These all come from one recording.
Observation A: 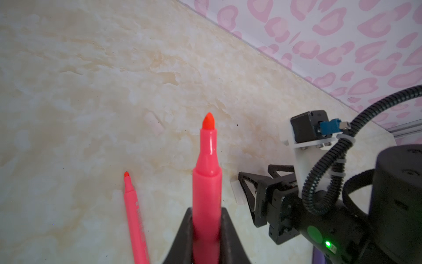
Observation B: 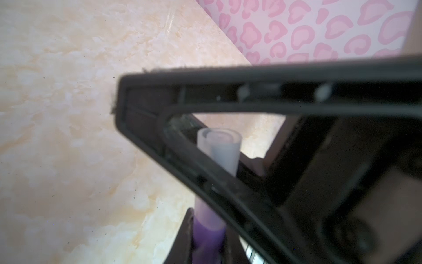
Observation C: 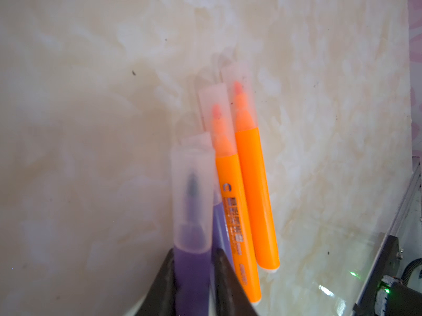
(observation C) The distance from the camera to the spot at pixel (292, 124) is 153 millimeters.
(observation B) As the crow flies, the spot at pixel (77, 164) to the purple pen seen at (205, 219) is 234 millimeters.
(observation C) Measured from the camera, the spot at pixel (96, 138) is 71 millimeters away.
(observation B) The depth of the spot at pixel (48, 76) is 240 millimeters.
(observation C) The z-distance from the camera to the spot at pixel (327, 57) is 179 millimeters.
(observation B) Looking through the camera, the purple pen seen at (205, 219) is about 64 millimeters away.
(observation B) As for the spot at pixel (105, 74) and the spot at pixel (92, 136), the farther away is the spot at pixel (105, 74).
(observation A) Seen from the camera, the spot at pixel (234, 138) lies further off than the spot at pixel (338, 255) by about 159 millimeters.
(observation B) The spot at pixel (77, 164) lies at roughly 211 millimeters from the camera.
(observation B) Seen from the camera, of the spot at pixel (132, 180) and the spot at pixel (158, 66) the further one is the spot at pixel (158, 66).
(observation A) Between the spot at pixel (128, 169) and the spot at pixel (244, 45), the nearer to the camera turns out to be the spot at pixel (128, 169).
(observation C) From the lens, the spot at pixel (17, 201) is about 58 millimeters away.
